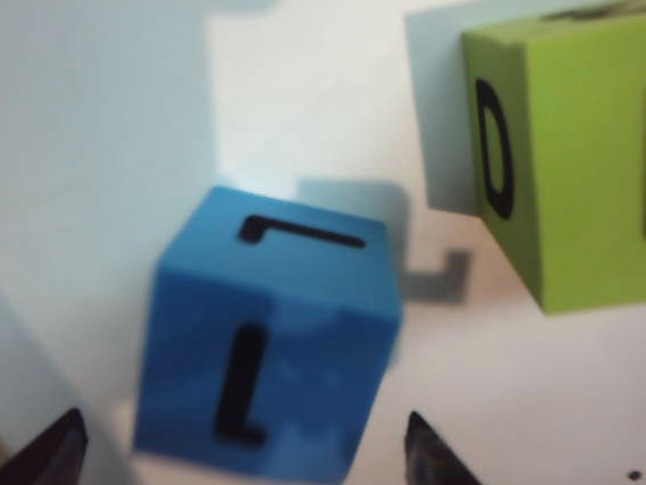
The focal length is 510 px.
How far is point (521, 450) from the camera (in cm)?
17.5
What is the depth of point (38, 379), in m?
0.18
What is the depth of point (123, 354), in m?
0.18
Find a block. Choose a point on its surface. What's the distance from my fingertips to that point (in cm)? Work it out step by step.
Where the fingertips would meet: pixel (241, 430), depth ≈ 9.5 cm
Block: pixel (276, 312), depth ≈ 10.7 cm
Forward = object depth - fingertip depth = 10.7 - 9.5 = 1.2 cm
Right of the fingertips ≈ 0.6 cm
Down from the fingertips ≈ -2.0 cm
Distance = sqrt(forward^2 + right^2 + down^2) = sqrt(1.2^2 + 0.6^2 + (-2.0)^2) = 2.4 cm
